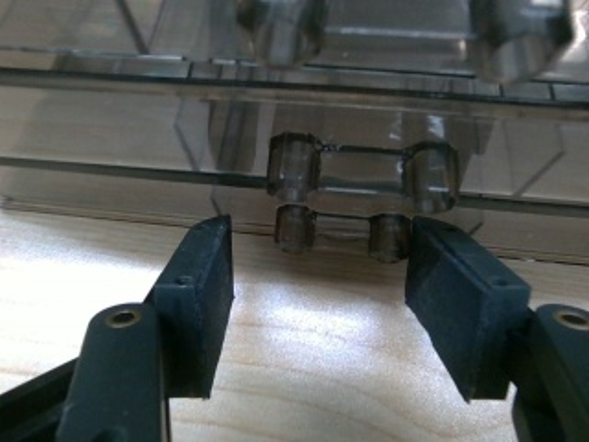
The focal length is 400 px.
> Depth of the surface at [300, 225] from the viewer?
A: 16.8 cm
B: 3.7 cm
C: 6.1 cm
D: 10.1 cm
D
> distance from the surface at [11, 266] to the surface at [345, 251]?
A: 30.5 cm
B: 6.3 cm
C: 10.7 cm
D: 18.0 cm
C
> Roughly how far is the surface at [300, 225] from the surface at [341, 72] in the actual scene?
A: 4.7 cm
B: 8.3 cm
A
